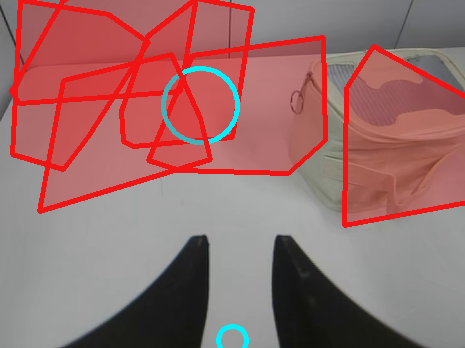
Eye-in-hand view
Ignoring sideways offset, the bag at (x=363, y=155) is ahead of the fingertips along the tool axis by 9.9 in.
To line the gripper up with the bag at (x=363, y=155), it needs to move 5.2 in right.
